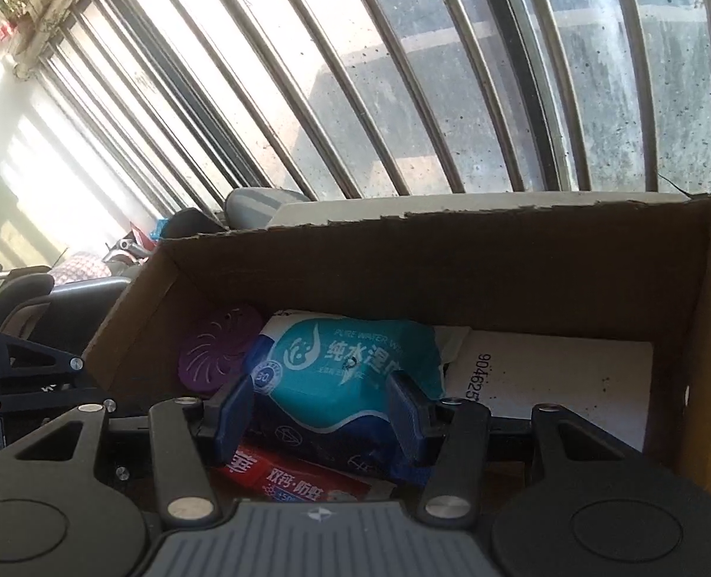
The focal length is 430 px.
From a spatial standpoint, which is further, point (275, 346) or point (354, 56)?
point (354, 56)

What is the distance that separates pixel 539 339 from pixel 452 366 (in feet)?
0.131

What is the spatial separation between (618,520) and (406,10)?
25.36 inches

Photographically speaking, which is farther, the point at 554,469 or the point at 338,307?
the point at 338,307

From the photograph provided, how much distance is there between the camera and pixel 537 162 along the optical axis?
0.697 m

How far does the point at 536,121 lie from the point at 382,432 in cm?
63.1

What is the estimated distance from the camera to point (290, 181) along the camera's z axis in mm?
965

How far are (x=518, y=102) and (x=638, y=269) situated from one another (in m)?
0.591

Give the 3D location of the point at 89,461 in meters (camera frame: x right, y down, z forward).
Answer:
(-0.044, 0.030, 0.060)

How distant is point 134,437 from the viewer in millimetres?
77

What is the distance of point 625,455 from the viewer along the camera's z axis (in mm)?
65

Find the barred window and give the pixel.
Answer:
(441, 51)

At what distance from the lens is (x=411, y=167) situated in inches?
30.91

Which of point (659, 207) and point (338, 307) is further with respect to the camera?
point (338, 307)

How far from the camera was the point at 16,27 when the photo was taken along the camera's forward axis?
824mm

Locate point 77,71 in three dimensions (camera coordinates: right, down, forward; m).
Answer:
(-0.778, -0.613, 0.947)

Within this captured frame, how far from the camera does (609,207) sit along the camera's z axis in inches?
4.80

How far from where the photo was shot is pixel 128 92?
0.957m
